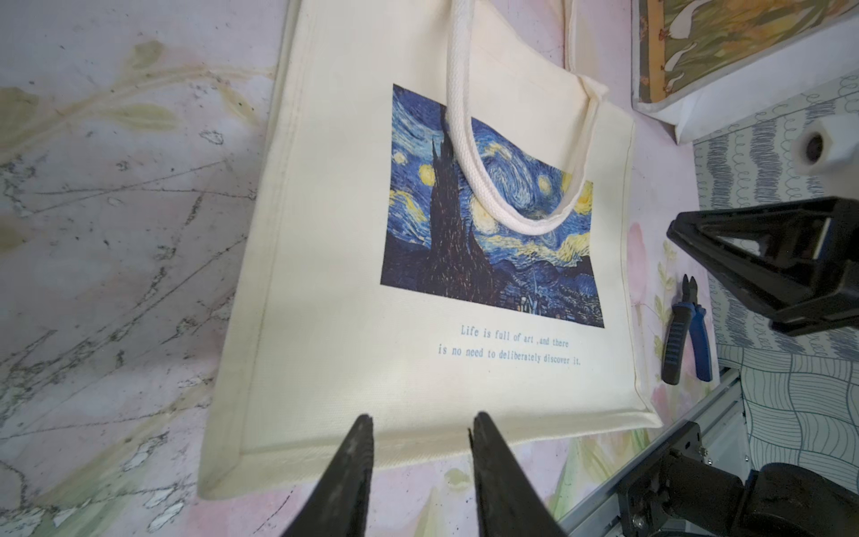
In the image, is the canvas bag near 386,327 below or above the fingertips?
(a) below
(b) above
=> b
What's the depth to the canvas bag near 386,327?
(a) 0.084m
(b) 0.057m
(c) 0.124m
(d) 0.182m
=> d
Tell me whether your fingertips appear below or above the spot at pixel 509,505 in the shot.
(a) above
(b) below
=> a
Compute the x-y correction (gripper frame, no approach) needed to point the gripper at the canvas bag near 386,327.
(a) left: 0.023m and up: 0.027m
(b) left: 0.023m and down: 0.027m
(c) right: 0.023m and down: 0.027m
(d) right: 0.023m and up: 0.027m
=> b
